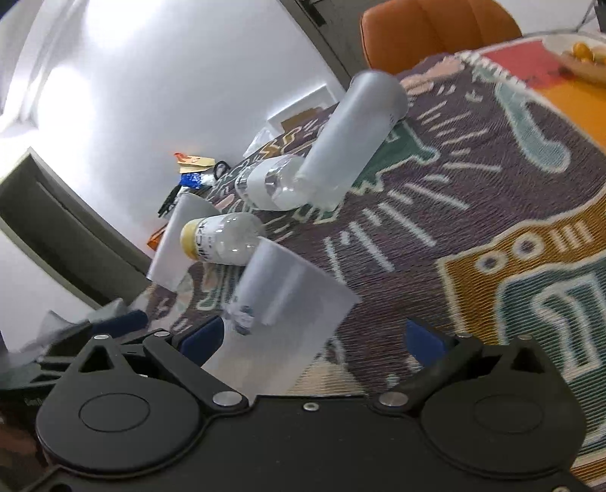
Looking at this photo, would you say point (420, 99) is nearer to the camera than point (305, 21)? (Y/N)

Y

From this vantage point, how far off is point (372, 151)? Round it.

~0.30 metres

Next, the distance between point (372, 151) and point (131, 157). Round it.

~2.31 metres

Need to know the nearer one: point (170, 244) or point (131, 157).

point (170, 244)

